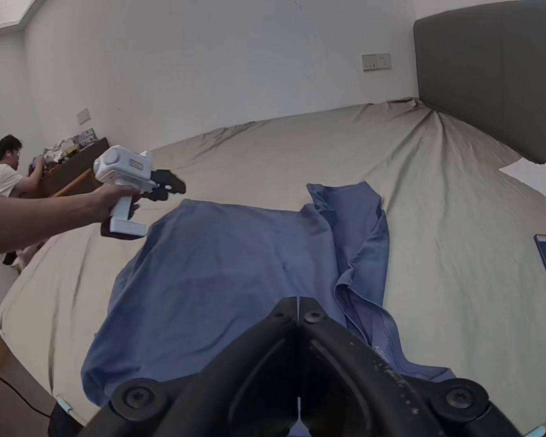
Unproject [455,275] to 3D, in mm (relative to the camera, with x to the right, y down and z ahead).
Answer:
(269, 92, 269)

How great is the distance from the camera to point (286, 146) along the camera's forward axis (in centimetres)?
85.7

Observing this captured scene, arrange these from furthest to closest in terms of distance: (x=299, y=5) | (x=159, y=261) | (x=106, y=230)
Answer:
(x=299, y=5) > (x=159, y=261) > (x=106, y=230)

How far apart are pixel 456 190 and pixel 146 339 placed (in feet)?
2.212

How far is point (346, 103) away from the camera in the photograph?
1207 millimetres

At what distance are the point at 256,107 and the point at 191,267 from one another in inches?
44.73

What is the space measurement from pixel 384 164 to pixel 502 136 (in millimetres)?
483

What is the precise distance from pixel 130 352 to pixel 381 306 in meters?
0.389

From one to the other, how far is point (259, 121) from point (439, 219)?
120.4 cm

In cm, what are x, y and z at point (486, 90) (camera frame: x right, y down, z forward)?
(74.0, -44.0, 48.5)

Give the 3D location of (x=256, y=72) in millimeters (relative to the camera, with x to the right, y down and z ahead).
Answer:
(-119, -831, 1165)

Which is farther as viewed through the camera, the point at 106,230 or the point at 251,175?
the point at 251,175

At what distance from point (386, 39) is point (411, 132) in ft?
2.449

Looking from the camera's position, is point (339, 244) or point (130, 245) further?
point (130, 245)

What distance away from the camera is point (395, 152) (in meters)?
0.609

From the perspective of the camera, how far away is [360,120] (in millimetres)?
948

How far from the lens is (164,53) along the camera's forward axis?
1.117m

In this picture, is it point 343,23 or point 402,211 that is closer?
point 402,211

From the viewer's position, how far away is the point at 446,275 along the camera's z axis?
0.900ft

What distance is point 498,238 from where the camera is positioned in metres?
0.275

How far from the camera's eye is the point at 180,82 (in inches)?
48.46

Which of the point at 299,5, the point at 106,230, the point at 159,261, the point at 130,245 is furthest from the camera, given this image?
the point at 299,5

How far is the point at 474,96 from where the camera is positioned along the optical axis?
0.568 meters
